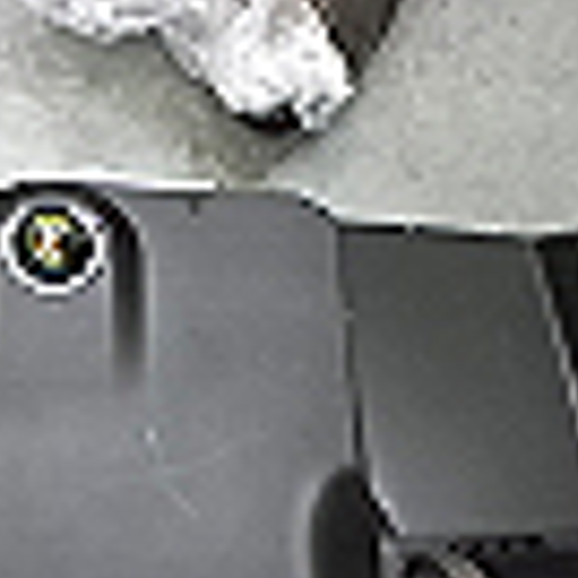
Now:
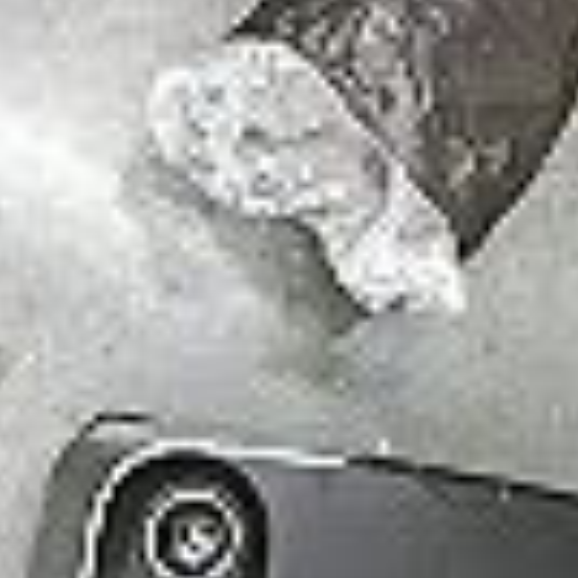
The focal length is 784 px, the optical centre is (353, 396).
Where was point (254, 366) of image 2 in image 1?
hidden
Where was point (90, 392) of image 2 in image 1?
hidden
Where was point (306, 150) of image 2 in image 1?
out of view
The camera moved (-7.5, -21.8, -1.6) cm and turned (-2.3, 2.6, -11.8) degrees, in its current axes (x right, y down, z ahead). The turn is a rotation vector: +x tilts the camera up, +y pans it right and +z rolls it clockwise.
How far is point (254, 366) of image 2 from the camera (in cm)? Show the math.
Same point in image 1: hidden, so can't triangulate
Depth: about 78.2 cm
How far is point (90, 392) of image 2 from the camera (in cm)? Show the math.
Same point in image 1: hidden, so can't triangulate
Depth: about 72.5 cm
